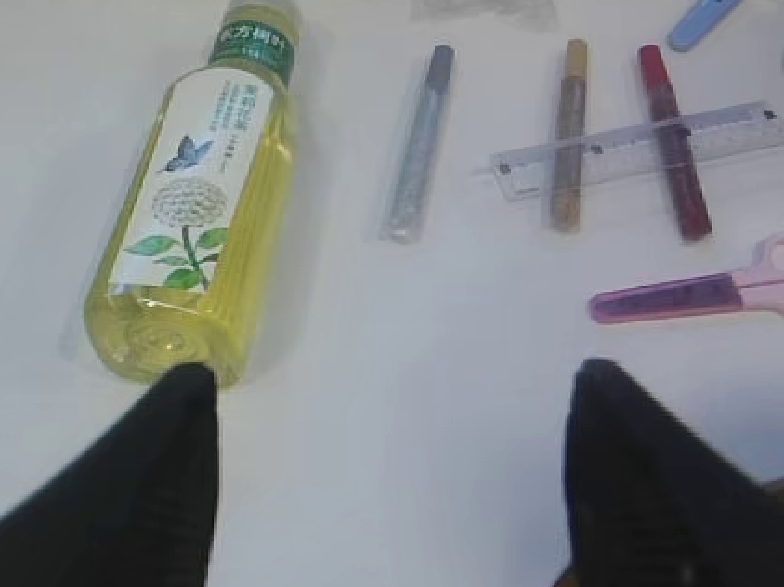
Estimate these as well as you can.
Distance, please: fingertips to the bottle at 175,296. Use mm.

232 millimeters.

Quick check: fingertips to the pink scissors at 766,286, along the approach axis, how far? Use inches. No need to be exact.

11 inches.

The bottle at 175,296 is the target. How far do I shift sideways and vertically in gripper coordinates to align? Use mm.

78 millimeters left, then 88 millimeters down.

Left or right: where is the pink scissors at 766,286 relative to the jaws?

Right.

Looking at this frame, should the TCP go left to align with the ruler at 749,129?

No.

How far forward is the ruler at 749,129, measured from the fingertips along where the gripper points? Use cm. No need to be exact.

36 centimeters.

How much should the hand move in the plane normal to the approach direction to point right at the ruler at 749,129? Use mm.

191 millimeters right, then 73 millimeters down.

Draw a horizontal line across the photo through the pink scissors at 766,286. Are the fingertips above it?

No.

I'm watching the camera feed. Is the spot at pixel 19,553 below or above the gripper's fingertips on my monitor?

Below.

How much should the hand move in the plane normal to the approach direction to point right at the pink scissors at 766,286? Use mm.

177 millimeters right, then 125 millimeters down.

